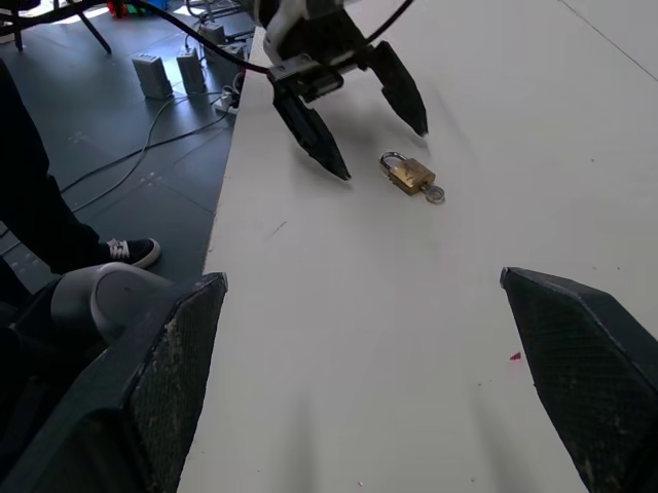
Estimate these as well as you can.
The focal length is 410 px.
[request] What's the end-to-end length of the brass padlock (cm)?
[reply] 5.3
